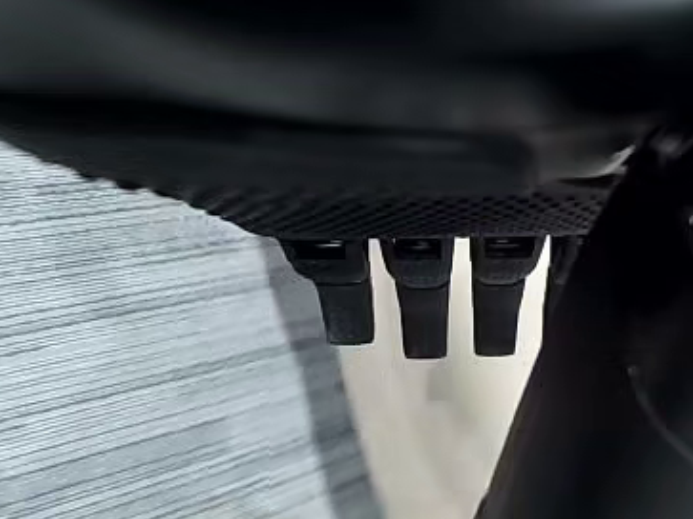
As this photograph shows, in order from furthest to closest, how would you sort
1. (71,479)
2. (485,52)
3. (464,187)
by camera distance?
1. (71,479)
2. (464,187)
3. (485,52)

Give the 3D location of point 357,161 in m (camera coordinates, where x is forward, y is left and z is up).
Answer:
(0.065, -0.001, 0.011)

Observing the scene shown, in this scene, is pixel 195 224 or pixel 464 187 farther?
pixel 195 224

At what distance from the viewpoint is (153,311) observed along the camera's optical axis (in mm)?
627

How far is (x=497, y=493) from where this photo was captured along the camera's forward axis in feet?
0.222

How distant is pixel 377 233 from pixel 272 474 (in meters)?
0.559

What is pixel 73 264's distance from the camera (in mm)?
629

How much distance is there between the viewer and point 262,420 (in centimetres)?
61.7

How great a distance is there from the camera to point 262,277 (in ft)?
2.133

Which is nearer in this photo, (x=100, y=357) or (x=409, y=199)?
(x=409, y=199)

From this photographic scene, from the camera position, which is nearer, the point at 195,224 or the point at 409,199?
the point at 409,199

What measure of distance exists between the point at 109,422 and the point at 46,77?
595 mm

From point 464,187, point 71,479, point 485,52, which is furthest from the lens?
point 71,479

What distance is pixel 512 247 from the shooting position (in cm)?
13.5

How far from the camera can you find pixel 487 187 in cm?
7.1

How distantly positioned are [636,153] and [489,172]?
17 millimetres

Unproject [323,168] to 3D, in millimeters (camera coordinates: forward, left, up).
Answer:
(67, 2, 10)

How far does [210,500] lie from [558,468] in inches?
23.47

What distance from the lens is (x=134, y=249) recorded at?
25.12 inches

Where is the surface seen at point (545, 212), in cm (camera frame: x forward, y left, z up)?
(8.6, -3.0, 0.7)

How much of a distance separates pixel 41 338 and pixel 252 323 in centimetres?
18.2

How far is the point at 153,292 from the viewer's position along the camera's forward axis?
63.1cm
